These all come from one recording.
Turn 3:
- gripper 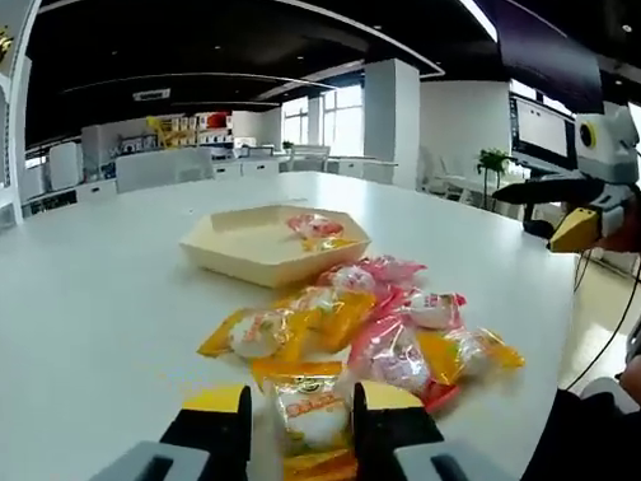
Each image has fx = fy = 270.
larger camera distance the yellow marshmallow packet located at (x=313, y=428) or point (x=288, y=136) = Point (x=288, y=136)
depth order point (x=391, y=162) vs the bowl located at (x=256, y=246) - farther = Point (x=391, y=162)
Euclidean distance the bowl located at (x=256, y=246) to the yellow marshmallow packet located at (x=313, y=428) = 9.8 in
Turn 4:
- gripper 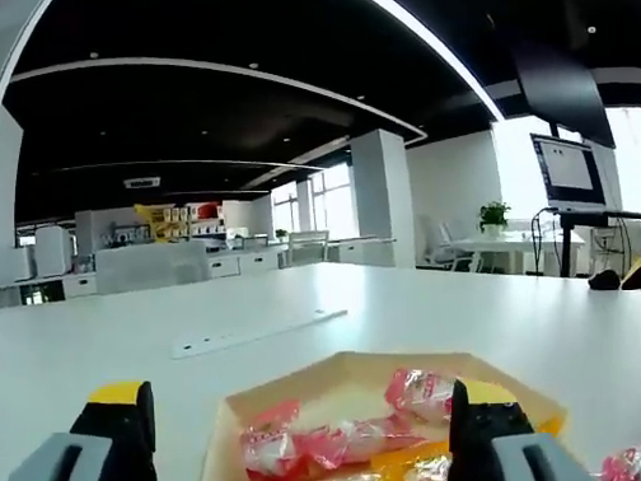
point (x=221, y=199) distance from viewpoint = 253.5 in
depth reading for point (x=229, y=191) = 250.3 in
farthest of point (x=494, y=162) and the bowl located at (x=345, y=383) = Point (x=494, y=162)
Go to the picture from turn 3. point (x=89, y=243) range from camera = 12.8 in
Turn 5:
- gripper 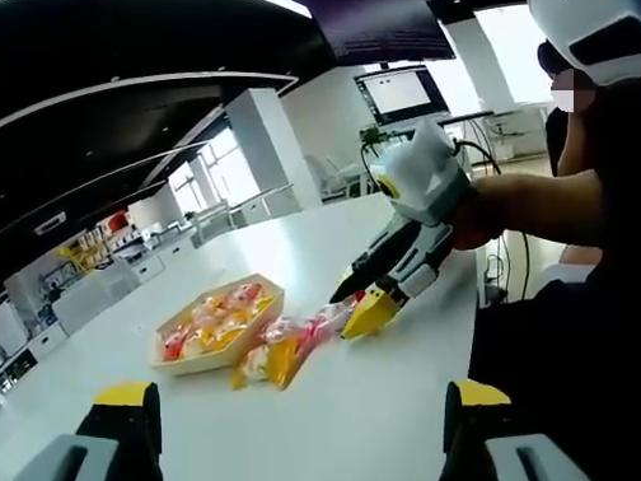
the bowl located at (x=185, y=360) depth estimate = 9.4 in
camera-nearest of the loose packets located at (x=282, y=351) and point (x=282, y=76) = The loose packets located at (x=282, y=351)
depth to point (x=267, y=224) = 41.0 in
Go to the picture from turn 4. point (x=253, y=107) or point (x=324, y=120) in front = Point (x=253, y=107)
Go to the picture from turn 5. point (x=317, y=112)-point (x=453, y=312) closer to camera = Point (x=453, y=312)
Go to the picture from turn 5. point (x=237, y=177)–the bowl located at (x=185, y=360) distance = 210.7 in
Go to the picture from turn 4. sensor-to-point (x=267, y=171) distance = 227.3 in
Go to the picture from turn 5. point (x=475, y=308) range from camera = 8.2 in
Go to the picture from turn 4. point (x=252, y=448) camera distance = 4.3 in
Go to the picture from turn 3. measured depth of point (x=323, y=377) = 4.6 in
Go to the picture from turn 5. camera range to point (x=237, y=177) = 203.4 in
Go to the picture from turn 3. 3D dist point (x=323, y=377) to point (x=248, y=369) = 2.0 in
